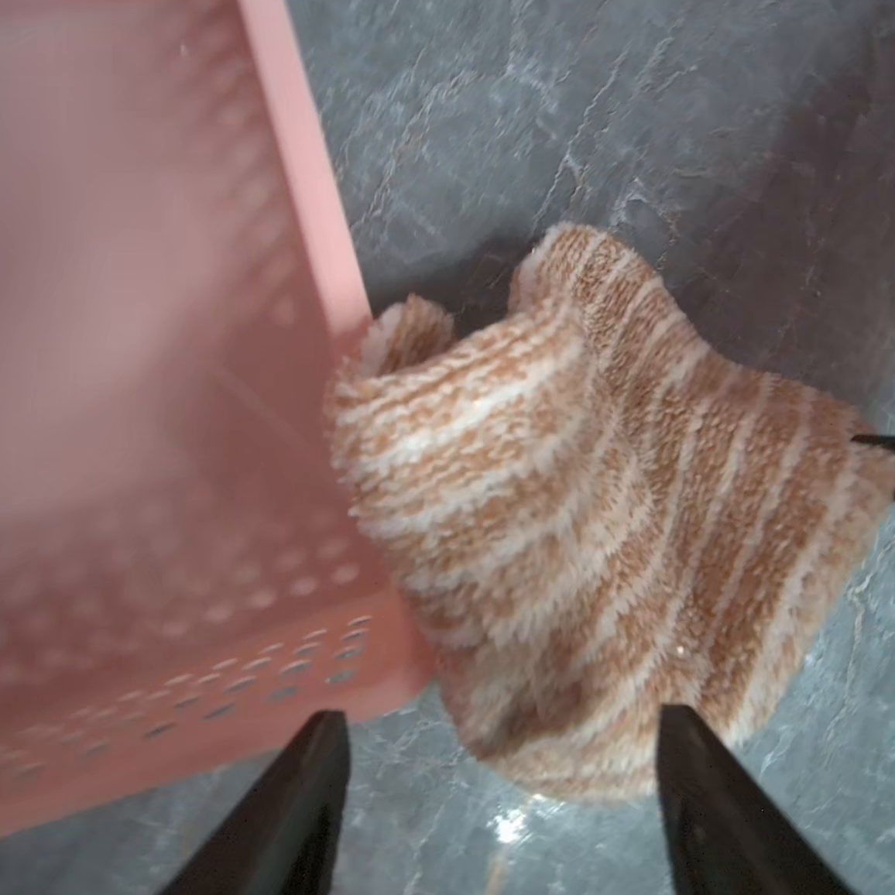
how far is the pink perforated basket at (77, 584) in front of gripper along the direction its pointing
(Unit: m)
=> Still 0.080m.
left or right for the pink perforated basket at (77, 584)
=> That's left.
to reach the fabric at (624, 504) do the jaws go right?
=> Yep
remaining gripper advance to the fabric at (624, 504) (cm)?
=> 5.7cm forward.
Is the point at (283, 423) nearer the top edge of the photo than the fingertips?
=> Yep.
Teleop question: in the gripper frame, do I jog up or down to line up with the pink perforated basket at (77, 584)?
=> The gripper should go down.
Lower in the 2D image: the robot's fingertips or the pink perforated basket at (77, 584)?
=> In the 2D image, the robot's fingertips appear lower than the pink perforated basket at (77, 584).
